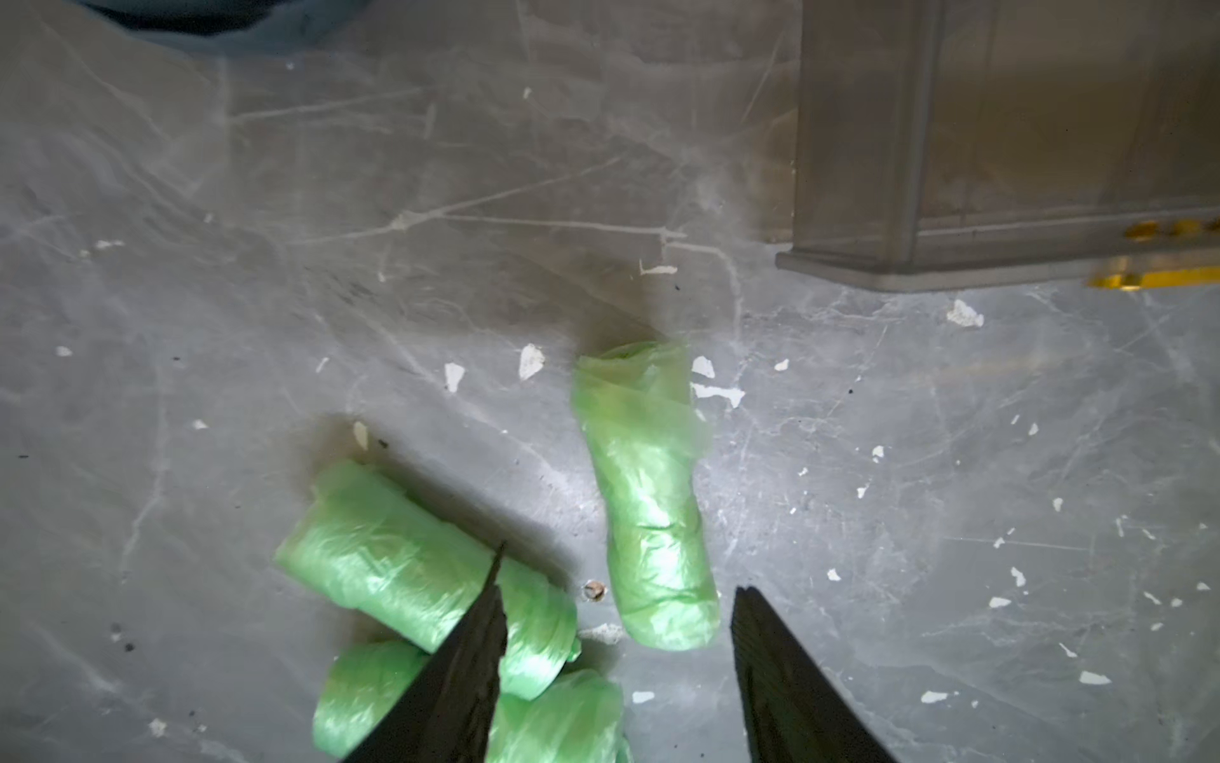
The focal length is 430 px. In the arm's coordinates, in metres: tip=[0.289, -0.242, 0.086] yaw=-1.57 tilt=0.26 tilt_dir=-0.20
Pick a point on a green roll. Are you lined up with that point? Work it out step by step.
Green roll: pixel (641, 427)
Spot straight below the gripper: (606, 496)
Error right in the image ≈ 0.011 m
Error up in the image ≈ 0.025 m
Image right, in the arm's axes = (cos(yaw), sin(yaw)) = (cos(-1.57), sin(-1.57)) = (0.001, -1.000)
Image up, in the arm's axes = (-sin(yaw), cos(yaw)) = (1.000, 0.001)
Move = error right · image right + error up · image up = 0.011 · (0.001, -1.000) + 0.025 · (1.000, 0.001) = (0.025, -0.011) m
New position = tip + move = (0.289, -0.242) + (0.025, -0.011) = (0.314, -0.253) m
Distance to move = √(0.025² + (-0.011)²) = 0.027 m
Lined up (within 0.02 m)? 0.027 ≥ 0.02, so no
